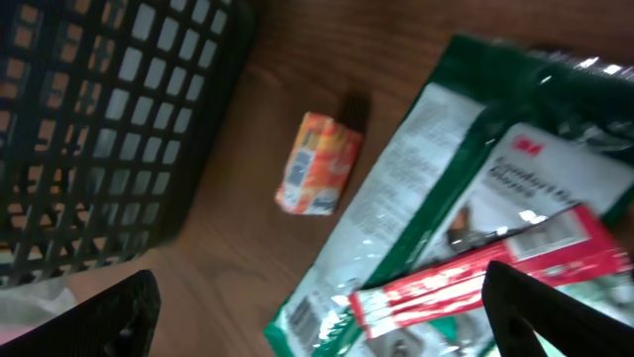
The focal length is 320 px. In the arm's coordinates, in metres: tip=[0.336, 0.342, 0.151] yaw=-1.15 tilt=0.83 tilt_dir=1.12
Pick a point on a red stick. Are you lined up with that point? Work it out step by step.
Red stick: pixel (454, 282)
Where the gripper would land if it went straight down: (434, 264)
Gap right in the image ≈ 0.010 m
Gap up in the image ≈ -0.009 m
Image right, in the arm's axes = (cos(yaw), sin(yaw)) = (cos(-1.15), sin(-1.15)) = (0.408, -0.913)
Image up, in the arm's axes = (-sin(yaw), cos(yaw)) = (0.913, 0.408)
Move = gap right · image right + gap up · image up = 0.010 · (0.408, -0.913) + (-0.009) · (0.913, 0.408) = (-0.004, -0.013) m
Target = tip + move = (0.336, 0.342) + (-0.004, -0.013) = (0.332, 0.329) m
Length of the move = √((-0.004)² + (-0.013)²) = 0.014 m
Lined up (within 0.02 m)? 0.014 < 0.02, so yes
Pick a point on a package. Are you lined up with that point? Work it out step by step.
Package: pixel (426, 169)
Where the gripper would land if it went straight down: (434, 264)
Gap right in the image ≈ -0.006 m
Gap up in the image ≈ 0.063 m
Image right, in the arm's axes = (cos(yaw), sin(yaw)) = (cos(-1.15), sin(-1.15)) = (0.408, -0.913)
Image up, in the arm's axes = (-sin(yaw), cos(yaw)) = (0.913, 0.408)
Move = gap right · image right + gap up · image up = -0.006 · (0.408, -0.913) + 0.063 · (0.913, 0.408) = (0.055, 0.031) m
Target = tip + move = (0.336, 0.342) + (0.055, 0.031) = (0.391, 0.373) m
Length of the move = √(0.055² + 0.031²) = 0.063 m
Lined up (within 0.02 m)? 0.063 ≥ 0.02, so no
